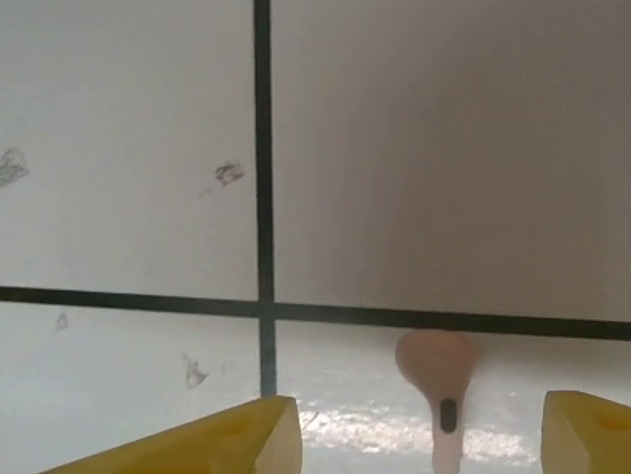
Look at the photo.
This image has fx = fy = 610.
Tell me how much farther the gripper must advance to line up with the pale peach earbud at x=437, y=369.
1.1 in
